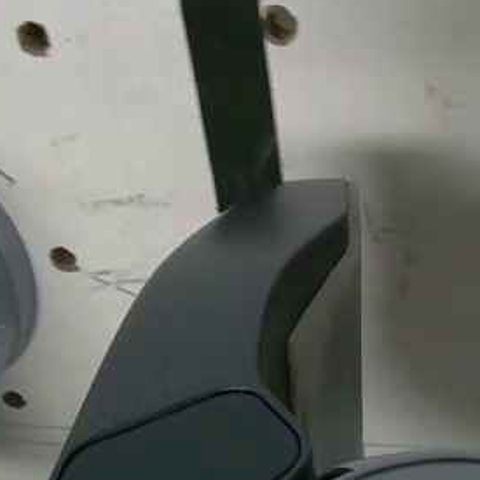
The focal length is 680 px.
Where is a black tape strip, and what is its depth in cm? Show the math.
Pixel: (231, 96)
Edges: (198, 100), (269, 91)
Size in the image = sqrt((269 - 198)^2 + (100 - 91)^2) = 72 px
Actual size: about 1.9 cm
Distance = focal length * actual size / size in the image = 680 * 1.9 / 72 = 17.9 cm
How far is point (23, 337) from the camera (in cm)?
23.1
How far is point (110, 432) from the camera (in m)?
0.07
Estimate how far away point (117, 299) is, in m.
0.22
